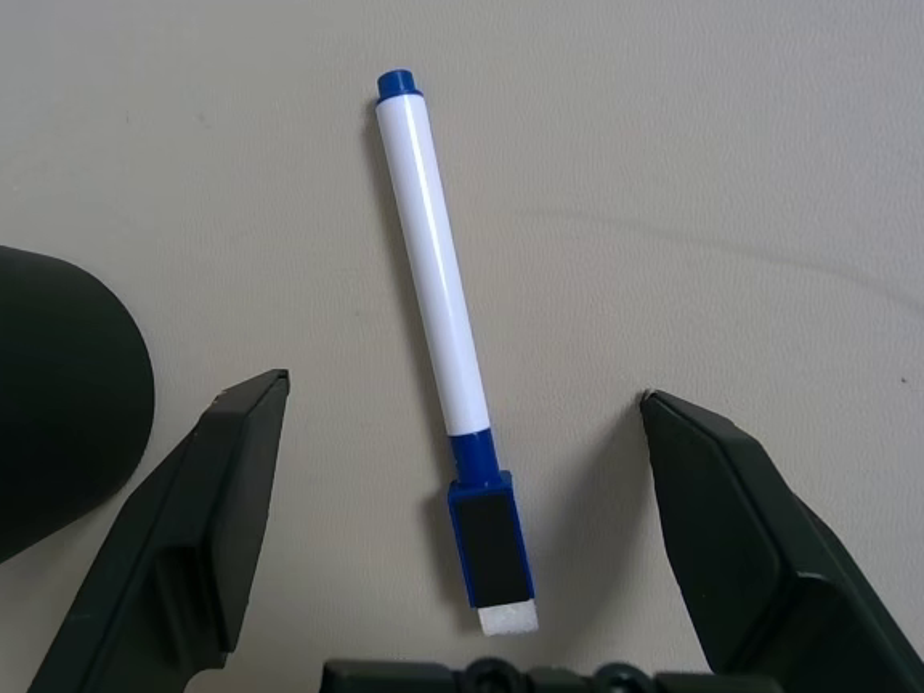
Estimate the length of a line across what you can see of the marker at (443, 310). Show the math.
True size ≈ 11.7 cm
Edges: (396, 71), (508, 633)
Size in the image = √((508 - 396)² + (633 - 71)²) = 573 px
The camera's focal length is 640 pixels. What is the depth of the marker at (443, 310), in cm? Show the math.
Distance = focal length · true size / size in the image = 640 · 11.7 / 573 = 13.1 cm
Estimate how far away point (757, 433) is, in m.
0.128
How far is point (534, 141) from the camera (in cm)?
12.9
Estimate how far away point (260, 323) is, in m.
0.140
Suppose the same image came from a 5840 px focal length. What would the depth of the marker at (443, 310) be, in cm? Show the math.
Distance = focal length · true size / size in the image = 5840 · 11.7 / 573 = 119.2 cm
